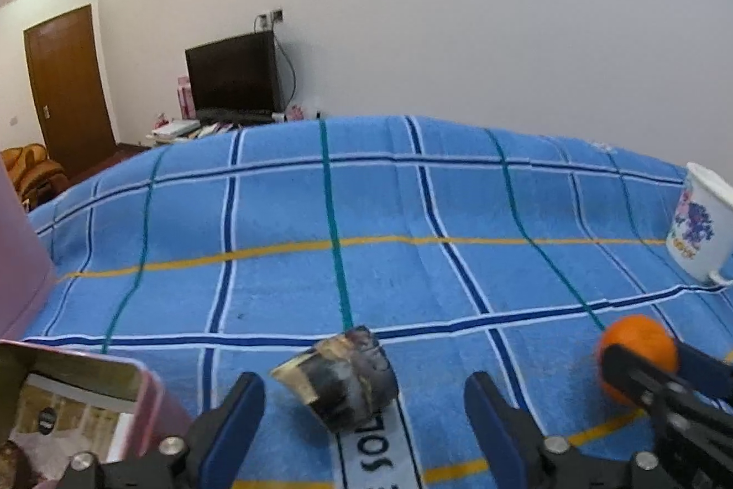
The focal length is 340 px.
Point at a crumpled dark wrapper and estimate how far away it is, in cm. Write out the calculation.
Location: (343, 388)
Endpoints: (306, 405), (386, 355)
Size in pixels = √((386 - 306)² + (405 - 355)²) = 94 px
True size ≈ 3.7 cm
Depth = focal length · true size / size in pixels = 340 · 3.7 / 94 = 13.4 cm
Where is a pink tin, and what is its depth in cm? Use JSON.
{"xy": [144, 388], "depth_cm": 10.4}
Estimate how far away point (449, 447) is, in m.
0.14
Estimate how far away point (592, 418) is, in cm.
13.6
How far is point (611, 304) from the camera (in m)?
0.19
